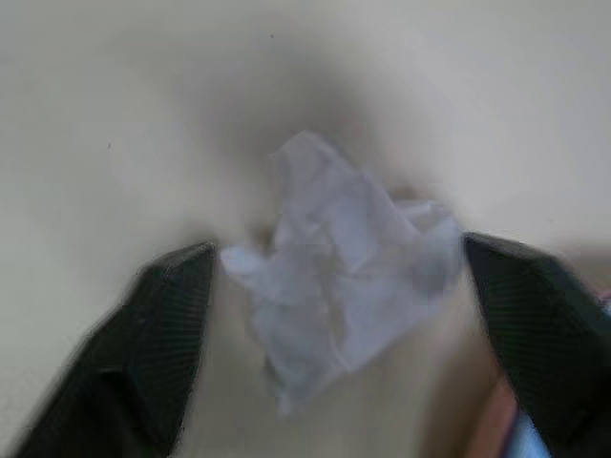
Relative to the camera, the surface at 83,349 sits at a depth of 2.4 inches.
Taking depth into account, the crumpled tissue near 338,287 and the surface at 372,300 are 0.4 inches apart.
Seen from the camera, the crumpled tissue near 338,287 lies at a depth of 3.6 inches.
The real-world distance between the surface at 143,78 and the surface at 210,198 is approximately 1.6 inches.
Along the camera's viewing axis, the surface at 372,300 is 3.7 inches out.
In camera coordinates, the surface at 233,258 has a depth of 4.0 inches.
